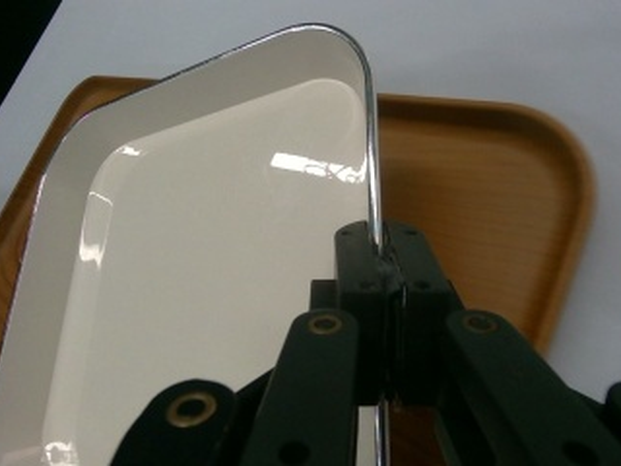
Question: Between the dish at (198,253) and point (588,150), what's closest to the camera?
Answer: Point (588,150)

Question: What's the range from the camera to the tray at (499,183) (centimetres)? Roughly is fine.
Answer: About 14 cm

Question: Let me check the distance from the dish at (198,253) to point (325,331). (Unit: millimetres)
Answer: About 126 mm

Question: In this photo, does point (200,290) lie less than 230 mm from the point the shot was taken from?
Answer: Yes

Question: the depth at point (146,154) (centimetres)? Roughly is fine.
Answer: About 22 cm

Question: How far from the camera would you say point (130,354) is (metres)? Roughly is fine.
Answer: About 0.19 m

